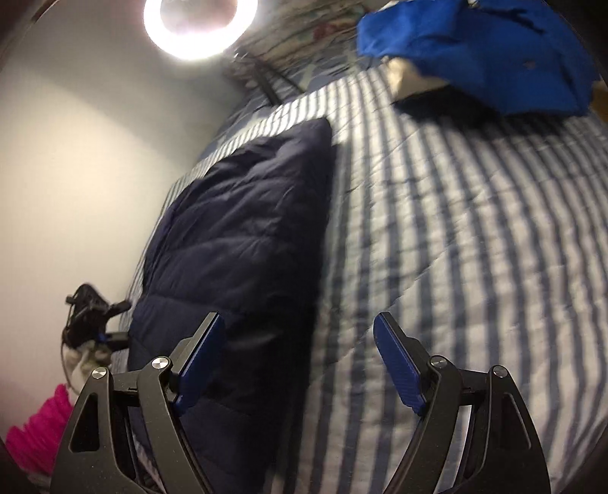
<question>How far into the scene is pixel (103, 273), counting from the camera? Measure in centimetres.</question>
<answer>Approximately 44.5 centimetres</answer>
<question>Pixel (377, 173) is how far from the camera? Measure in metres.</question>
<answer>Approximately 0.197 metres</answer>
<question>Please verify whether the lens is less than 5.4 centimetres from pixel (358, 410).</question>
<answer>No</answer>
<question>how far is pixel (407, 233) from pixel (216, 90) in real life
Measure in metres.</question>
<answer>Approximately 1.064 metres</answer>
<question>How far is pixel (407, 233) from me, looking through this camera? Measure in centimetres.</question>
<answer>Approximately 15.3 centimetres</answer>
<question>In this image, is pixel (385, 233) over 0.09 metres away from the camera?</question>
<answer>Yes</answer>
